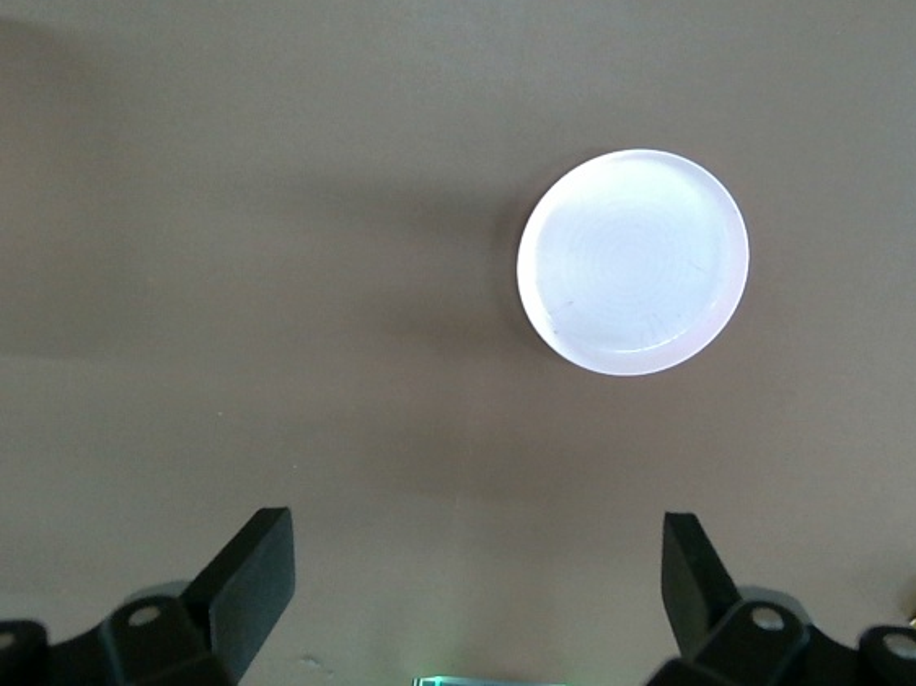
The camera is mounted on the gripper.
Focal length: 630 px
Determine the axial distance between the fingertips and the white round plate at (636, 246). about 35.1 cm
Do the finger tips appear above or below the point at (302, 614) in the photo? above
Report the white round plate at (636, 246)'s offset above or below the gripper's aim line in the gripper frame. 6.0 cm up
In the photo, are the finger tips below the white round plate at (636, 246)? yes
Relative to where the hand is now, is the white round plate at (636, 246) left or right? right
